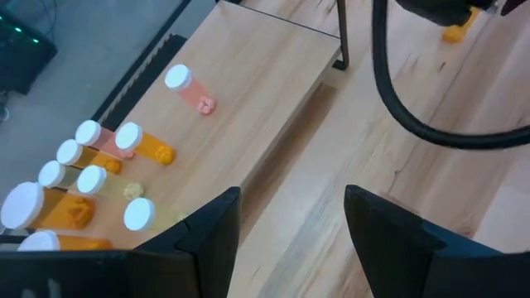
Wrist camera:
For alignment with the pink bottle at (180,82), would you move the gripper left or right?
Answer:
Left
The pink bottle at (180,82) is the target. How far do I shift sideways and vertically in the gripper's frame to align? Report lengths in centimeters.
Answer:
Left: 9.4 centimeters; up: 3.0 centimeters
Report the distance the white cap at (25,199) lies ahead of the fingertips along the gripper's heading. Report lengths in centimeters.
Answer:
12.7 centimeters
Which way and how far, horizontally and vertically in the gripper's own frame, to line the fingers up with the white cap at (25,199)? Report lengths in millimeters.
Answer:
Left: 244 millimeters; down: 75 millimeters
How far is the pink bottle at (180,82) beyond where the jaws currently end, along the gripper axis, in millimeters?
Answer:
167 millimeters
